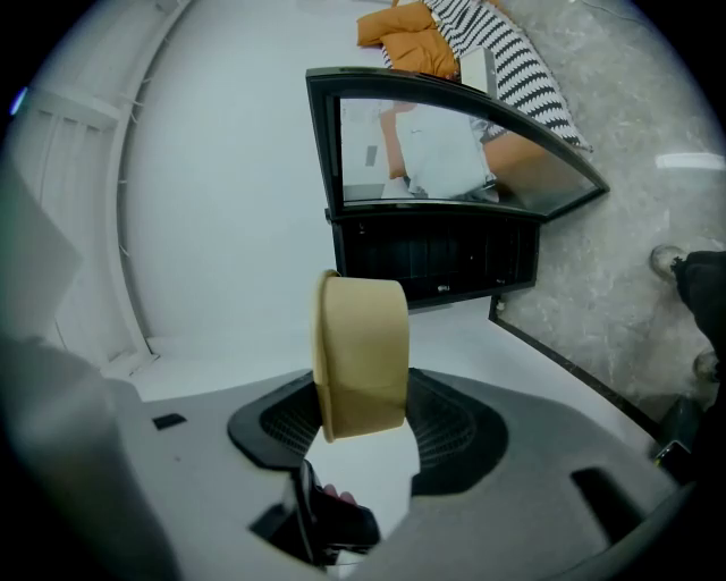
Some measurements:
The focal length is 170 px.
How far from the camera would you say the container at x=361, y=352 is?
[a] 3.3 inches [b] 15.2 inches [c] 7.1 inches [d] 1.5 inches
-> [a]
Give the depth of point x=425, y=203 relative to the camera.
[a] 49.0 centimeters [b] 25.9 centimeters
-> [a]
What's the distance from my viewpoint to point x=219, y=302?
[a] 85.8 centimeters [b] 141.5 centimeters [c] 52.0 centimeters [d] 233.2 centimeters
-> [a]
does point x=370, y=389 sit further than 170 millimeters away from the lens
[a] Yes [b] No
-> [b]
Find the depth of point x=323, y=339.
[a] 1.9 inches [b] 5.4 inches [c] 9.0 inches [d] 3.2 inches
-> [d]
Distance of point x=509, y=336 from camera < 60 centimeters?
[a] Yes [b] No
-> [b]
